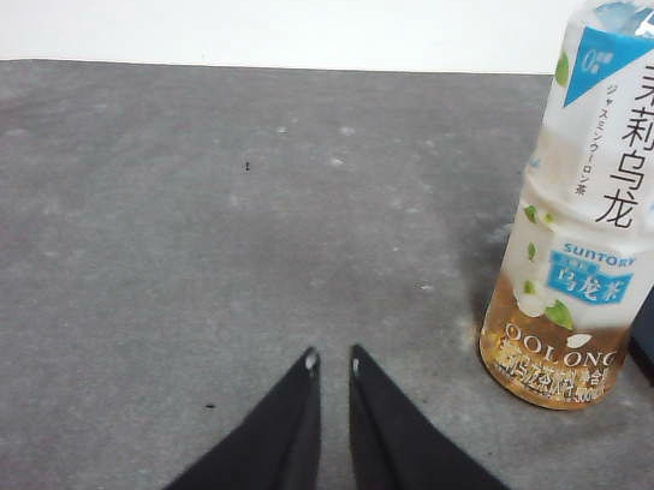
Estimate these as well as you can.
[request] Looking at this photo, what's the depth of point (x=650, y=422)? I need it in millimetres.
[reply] Around 258 millimetres.
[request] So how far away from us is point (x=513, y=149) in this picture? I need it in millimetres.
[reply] Around 513 millimetres.
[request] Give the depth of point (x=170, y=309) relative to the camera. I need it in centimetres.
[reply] Around 31.2 centimetres.
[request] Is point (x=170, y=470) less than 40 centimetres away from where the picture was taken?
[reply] Yes.
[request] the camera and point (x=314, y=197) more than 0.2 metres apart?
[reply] Yes.
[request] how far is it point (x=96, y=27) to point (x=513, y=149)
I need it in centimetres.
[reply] Around 50.8 centimetres.
